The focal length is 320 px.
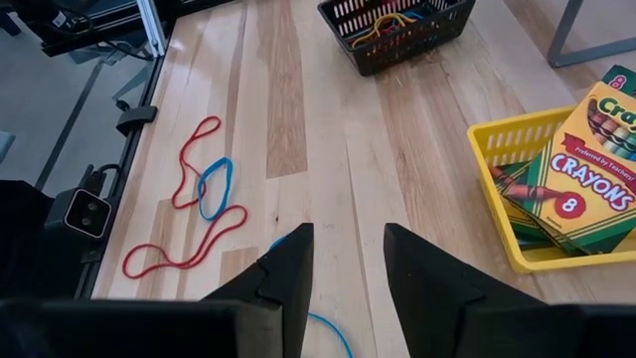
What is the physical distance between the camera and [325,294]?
26.5cm

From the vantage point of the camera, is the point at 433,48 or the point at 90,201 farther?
the point at 433,48

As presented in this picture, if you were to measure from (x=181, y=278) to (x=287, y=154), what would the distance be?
16.3 centimetres

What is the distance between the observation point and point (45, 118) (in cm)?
222.2

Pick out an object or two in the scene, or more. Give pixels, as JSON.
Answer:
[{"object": "black bin", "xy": [398, 29]}]

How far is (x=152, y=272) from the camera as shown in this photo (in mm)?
318

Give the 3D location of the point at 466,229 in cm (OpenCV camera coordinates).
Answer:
(12.2, 4.0, 26.5)

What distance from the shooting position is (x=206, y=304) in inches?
1.36

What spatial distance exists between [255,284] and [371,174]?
261mm

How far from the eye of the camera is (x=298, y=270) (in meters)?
0.07

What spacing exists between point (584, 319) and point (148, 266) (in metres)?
0.36

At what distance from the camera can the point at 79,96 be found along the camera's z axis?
225.4 centimetres

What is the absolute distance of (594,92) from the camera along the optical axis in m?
0.21

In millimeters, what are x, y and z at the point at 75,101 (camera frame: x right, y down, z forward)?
(-1708, -552, 2242)

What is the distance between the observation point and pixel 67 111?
86.50 inches

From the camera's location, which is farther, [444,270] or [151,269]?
[151,269]

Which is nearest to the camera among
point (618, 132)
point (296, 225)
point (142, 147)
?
point (618, 132)

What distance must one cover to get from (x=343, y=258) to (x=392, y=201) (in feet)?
0.22
